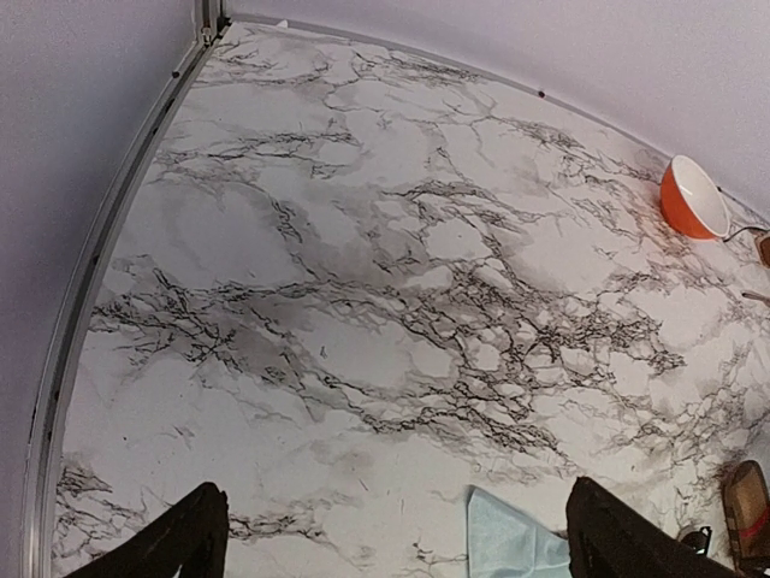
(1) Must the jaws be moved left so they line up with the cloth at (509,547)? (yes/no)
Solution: No.
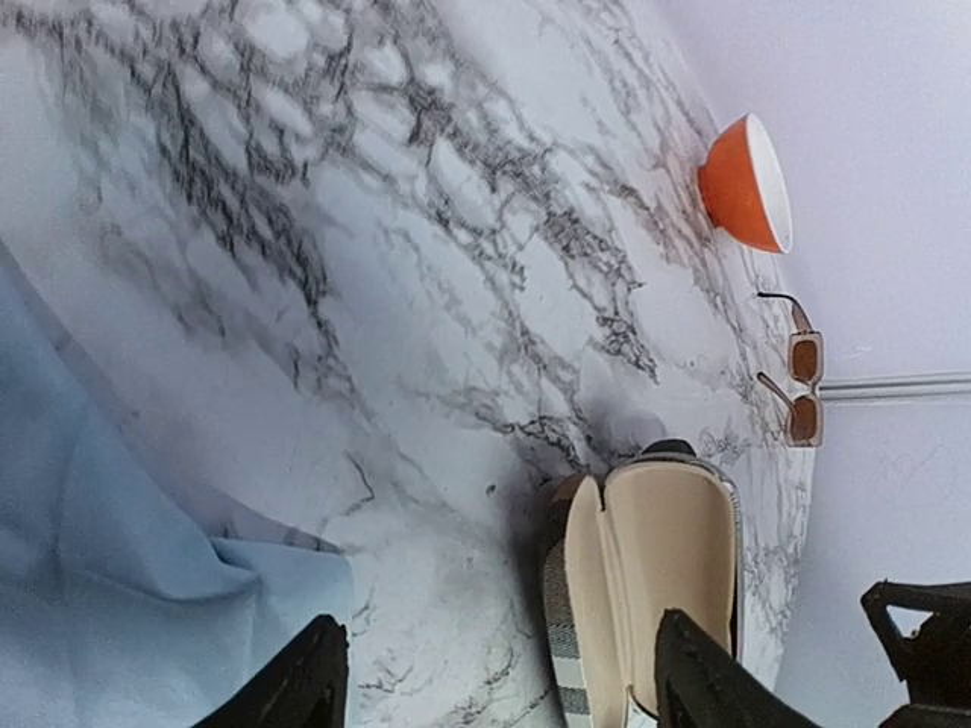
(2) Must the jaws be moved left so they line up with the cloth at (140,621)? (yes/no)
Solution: Yes.
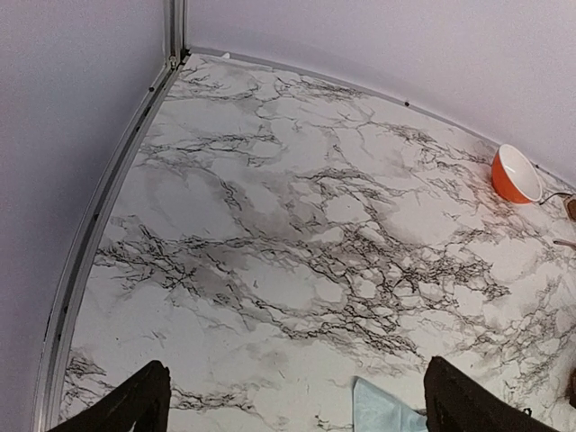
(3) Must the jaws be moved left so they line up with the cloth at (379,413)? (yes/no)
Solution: No.
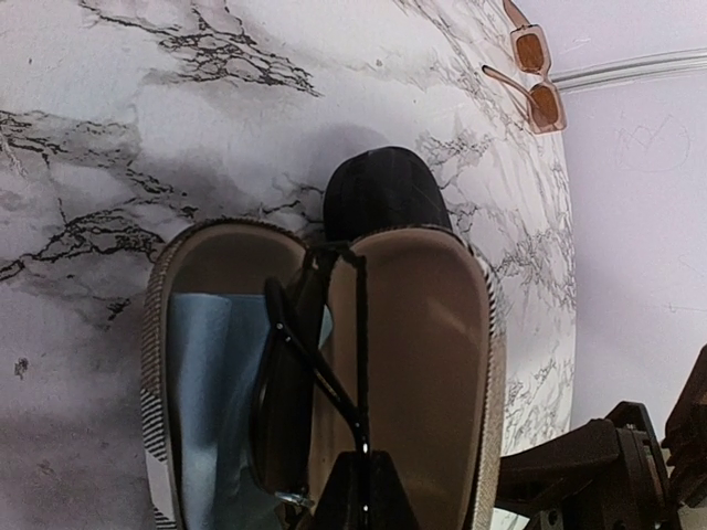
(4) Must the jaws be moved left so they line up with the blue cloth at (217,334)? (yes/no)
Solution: Yes.
